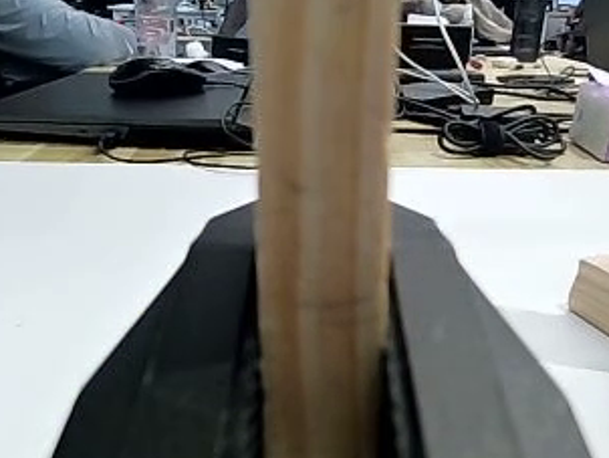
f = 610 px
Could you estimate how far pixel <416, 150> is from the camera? Approximately 24.9 in.
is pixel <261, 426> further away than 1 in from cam Yes.
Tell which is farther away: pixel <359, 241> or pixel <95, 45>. Pixel <95, 45>.
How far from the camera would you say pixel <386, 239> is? Approximately 2.4 in.
